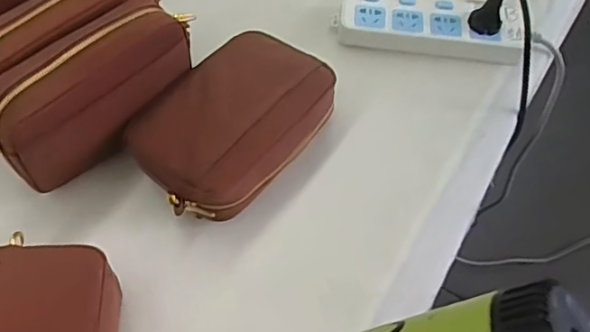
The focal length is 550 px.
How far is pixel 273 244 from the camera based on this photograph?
506 mm

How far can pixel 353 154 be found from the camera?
55.7 centimetres

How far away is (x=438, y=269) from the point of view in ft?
1.626

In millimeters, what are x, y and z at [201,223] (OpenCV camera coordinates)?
(-87, 53, 511)

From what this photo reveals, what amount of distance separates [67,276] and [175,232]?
11.7 cm

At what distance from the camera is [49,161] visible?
0.458 meters

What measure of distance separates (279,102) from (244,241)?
13.1 cm

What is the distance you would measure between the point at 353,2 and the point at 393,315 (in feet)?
1.112

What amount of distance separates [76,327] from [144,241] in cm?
11.6

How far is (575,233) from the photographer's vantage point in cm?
122.4

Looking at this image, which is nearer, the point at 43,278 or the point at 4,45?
the point at 43,278

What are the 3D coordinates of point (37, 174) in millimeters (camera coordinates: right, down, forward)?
(-224, 8, 462)

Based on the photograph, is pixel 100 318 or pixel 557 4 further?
pixel 557 4

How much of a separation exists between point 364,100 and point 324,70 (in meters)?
0.073

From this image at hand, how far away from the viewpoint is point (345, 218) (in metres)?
0.511

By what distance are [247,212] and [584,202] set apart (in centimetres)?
91.4

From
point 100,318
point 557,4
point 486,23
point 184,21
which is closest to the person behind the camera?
point 100,318

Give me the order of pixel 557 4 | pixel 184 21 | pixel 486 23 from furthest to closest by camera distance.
pixel 557 4 → pixel 486 23 → pixel 184 21

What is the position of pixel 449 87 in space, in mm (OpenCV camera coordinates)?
(159, -83, 592)

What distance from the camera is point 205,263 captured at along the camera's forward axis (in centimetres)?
49.6

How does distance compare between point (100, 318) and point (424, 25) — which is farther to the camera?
point (424, 25)

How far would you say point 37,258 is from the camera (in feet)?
1.350

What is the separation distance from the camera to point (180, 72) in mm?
518
